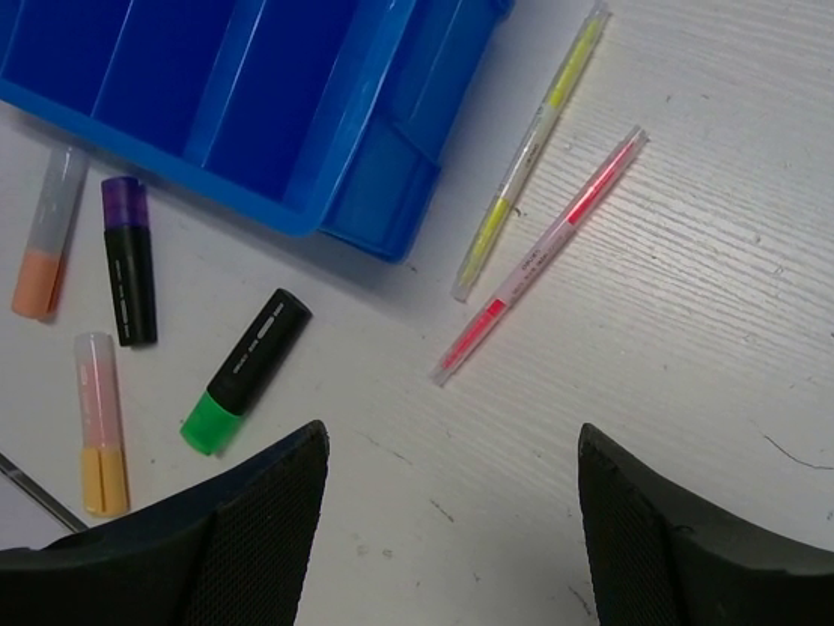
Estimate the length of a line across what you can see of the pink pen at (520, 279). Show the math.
Actual span ≈ 15.3 cm
Opposite edges: (436, 381), (644, 131)
Apparent span = √((644 − 436)² + (381 − 131)²) = 325 px
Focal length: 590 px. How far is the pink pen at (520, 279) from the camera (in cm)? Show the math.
Depth = focal length × actual span ÷ apparent span = 590 × 15.3 ÷ 325 = 27.8 cm
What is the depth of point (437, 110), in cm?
27.6
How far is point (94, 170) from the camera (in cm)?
39.1
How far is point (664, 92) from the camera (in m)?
0.265
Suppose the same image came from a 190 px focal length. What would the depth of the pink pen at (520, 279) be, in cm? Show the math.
Depth = focal length × actual span ÷ apparent span = 190 × 15.3 ÷ 325 = 8.9 cm
